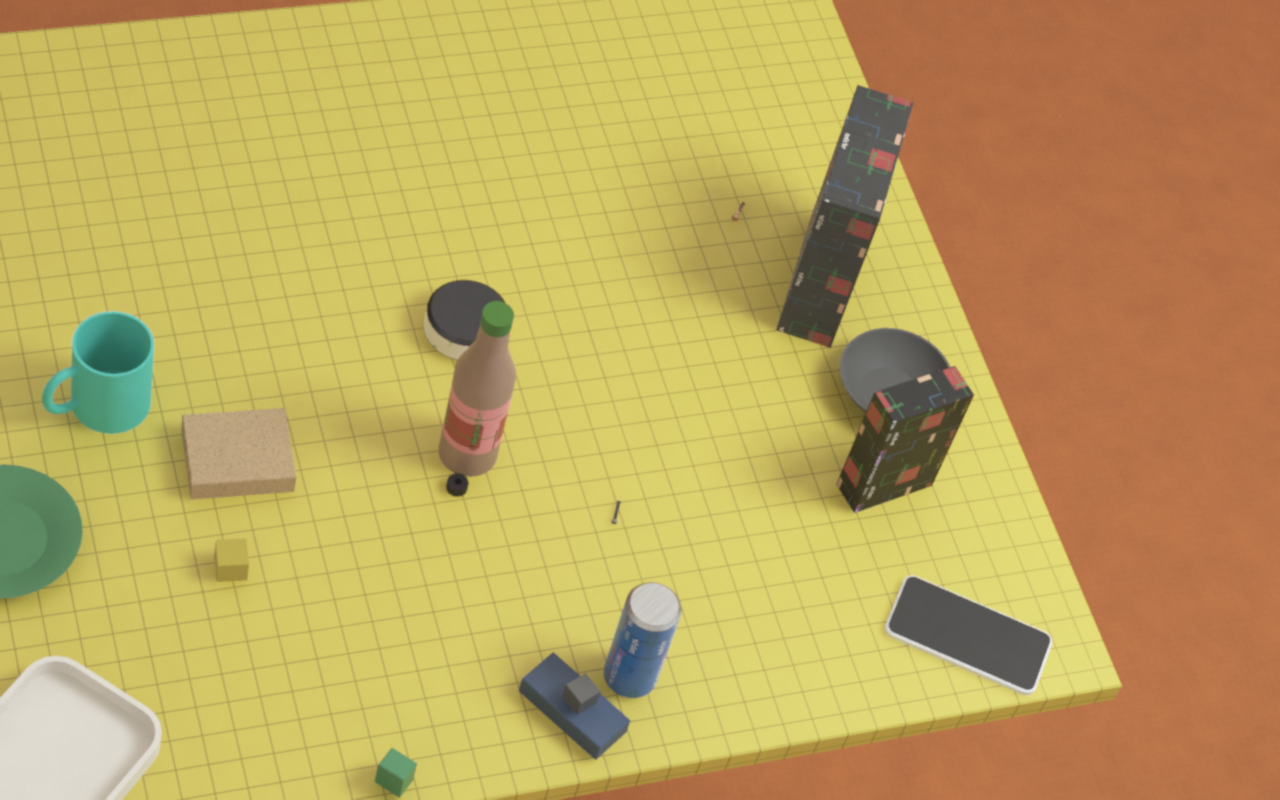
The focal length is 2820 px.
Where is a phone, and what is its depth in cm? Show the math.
Location: (968, 635)
Endpoints: (895, 603), (1042, 667)
Span in the image = sqrt((1042 - 895)**2 + (667 - 603)**2) = 160 px
True span ~ 15.8 cm
Distance = focal length * true span / span in the image = 2820 * 15.8 / 160 = 278.5 cm
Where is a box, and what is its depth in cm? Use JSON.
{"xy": [904, 438], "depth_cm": 277.6}
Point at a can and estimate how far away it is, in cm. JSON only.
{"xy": [456, 315], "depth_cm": 287.9}
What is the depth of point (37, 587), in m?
2.633
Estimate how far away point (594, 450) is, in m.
2.855
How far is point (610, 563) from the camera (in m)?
2.779
